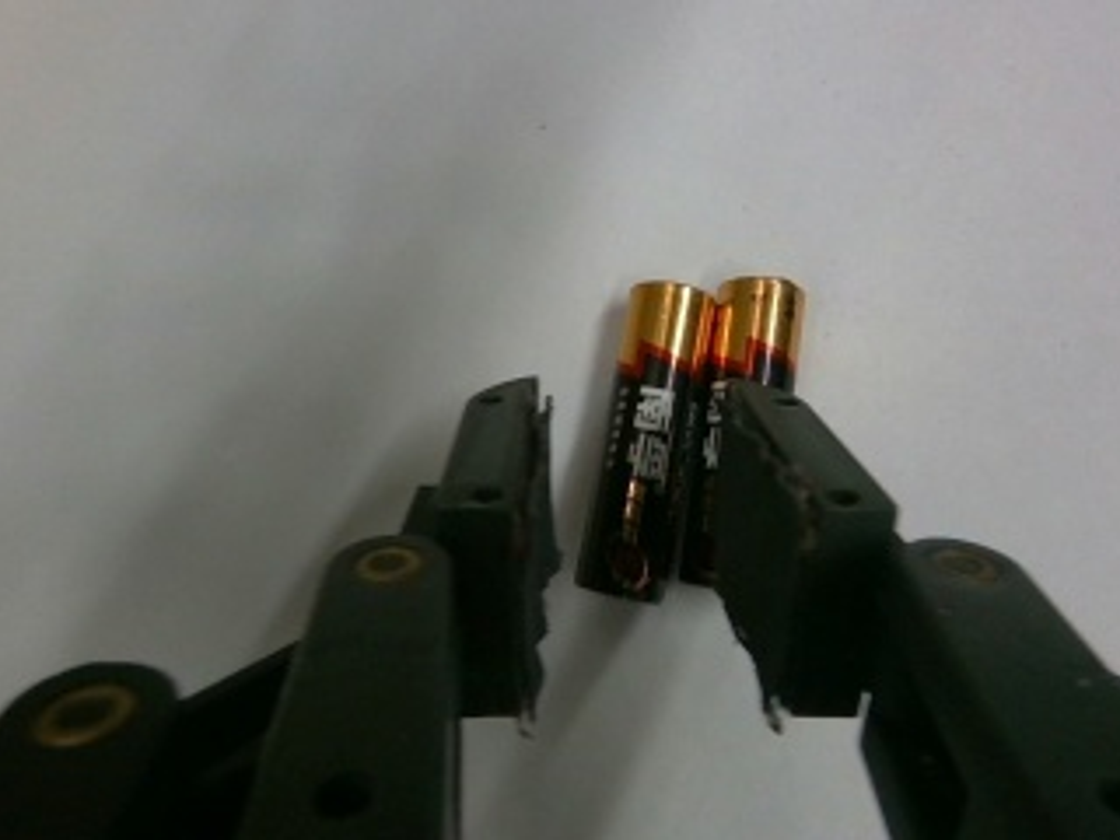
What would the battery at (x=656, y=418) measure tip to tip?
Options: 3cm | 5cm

5cm

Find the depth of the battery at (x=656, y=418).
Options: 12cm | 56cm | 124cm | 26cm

12cm

